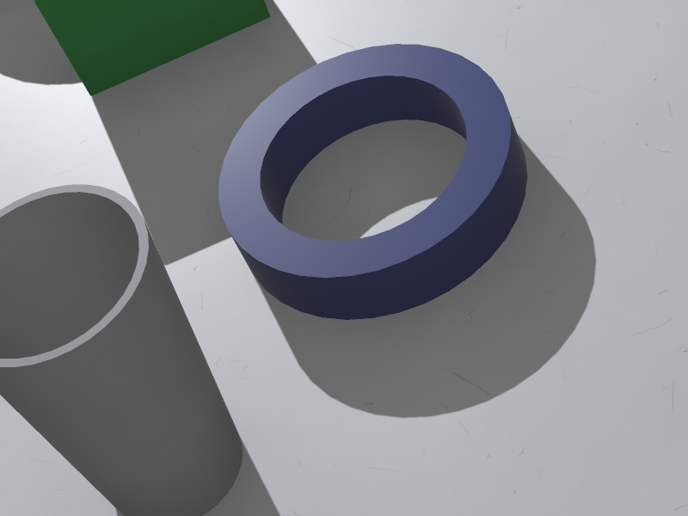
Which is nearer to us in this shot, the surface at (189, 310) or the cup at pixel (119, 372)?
The cup at pixel (119, 372)
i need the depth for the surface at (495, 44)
Approx. 0.727m
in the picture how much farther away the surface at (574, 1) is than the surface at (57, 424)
Approx. 0.150m
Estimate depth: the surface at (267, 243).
Approx. 0.666m
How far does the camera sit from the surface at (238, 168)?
Approx. 0.693m
